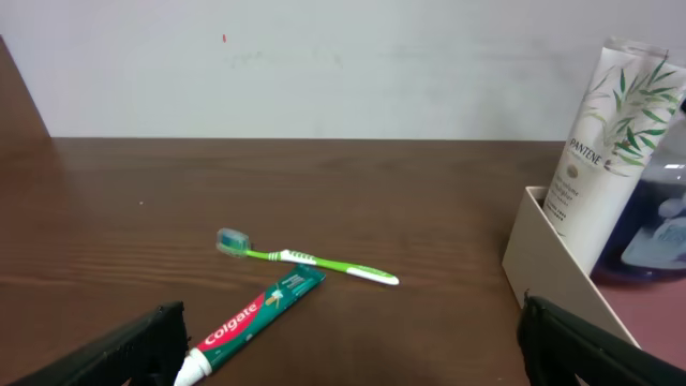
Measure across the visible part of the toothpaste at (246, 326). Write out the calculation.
True size ≈ 2.1 cm
Endpoints: (236, 314), (253, 335)
Size in the image = √((253 - 236)² + (335 - 314)²) = 27 px
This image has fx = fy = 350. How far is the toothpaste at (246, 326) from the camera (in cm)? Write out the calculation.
Depth = focal length × true size / size in the image = 350 × 2.1 / 27 = 27.2 cm
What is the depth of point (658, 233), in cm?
26.5
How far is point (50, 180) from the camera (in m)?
0.50
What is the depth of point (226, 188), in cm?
48.2
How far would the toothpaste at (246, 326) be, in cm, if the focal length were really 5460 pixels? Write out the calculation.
Depth = focal length × true size / size in the image = 5460 × 2.1 / 27 = 424.7 cm
